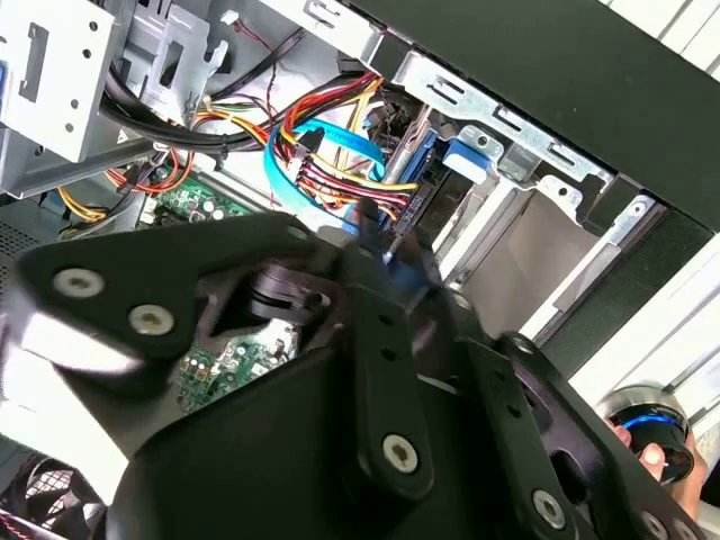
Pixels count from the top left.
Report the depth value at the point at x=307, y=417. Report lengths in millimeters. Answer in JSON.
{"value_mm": 72}
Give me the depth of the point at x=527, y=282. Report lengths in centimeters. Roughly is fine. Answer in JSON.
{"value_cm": 25}
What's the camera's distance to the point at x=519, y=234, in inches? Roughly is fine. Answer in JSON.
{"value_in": 12}
